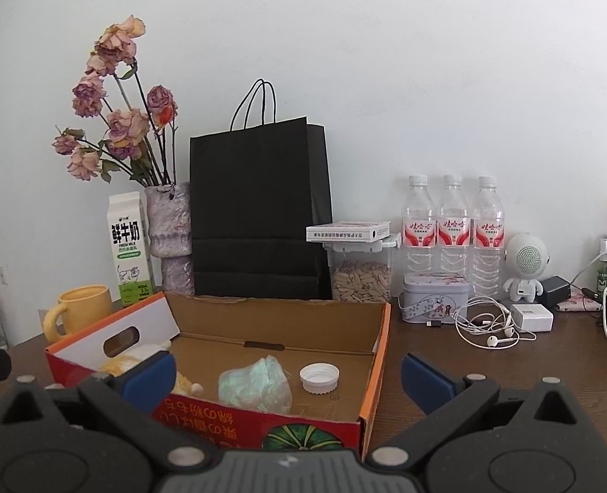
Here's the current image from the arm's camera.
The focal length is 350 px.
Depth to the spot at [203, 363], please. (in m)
0.413
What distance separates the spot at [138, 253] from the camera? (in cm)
65.1
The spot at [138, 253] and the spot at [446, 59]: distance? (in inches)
28.1
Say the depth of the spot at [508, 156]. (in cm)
53.8
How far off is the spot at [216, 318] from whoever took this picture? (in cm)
47.0
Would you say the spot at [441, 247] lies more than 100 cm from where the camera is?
no
